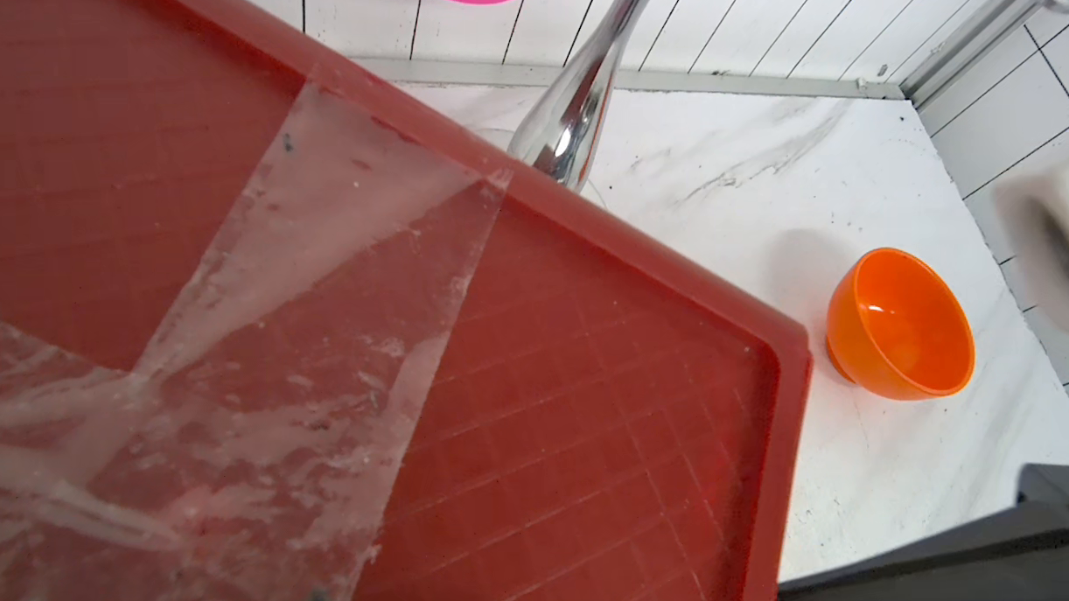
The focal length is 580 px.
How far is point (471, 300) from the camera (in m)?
0.12
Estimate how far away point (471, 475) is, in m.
0.10
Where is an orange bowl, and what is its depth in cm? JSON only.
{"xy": [897, 323], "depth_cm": 47.4}
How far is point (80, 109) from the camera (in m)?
0.11
